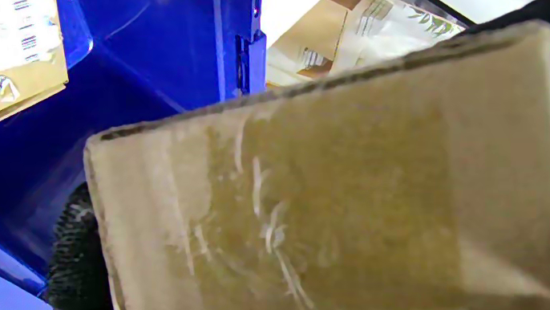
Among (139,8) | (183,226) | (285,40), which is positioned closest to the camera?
(183,226)

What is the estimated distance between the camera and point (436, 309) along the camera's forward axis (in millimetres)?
68

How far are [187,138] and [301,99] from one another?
0.078 ft

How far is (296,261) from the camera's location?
0.254 ft

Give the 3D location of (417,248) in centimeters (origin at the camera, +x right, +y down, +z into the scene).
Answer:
(2.3, 1.5, 6.9)

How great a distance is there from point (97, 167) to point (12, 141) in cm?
29.2

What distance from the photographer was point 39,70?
0.304m

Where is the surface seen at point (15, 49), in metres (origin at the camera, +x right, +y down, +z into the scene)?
(-0.152, -0.061, 0.284)

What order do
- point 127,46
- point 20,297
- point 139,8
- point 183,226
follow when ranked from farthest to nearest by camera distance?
point 127,46 > point 139,8 > point 20,297 > point 183,226

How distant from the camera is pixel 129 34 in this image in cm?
34.6

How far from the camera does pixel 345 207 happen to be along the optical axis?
0.073 metres

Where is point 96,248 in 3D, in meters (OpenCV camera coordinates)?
(-0.043, 0.023, 0.109)

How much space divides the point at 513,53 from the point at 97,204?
0.274 ft

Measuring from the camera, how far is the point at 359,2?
1.279 m

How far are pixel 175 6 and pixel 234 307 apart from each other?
0.250 meters

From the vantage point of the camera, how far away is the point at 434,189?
0.222 ft

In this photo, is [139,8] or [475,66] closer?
[475,66]

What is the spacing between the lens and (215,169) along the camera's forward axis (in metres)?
0.083

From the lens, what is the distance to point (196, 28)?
11.63 inches

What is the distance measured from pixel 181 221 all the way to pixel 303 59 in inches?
46.74

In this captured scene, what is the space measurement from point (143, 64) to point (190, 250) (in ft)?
0.988

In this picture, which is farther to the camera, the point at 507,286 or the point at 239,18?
the point at 239,18

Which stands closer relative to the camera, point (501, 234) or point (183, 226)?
point (501, 234)
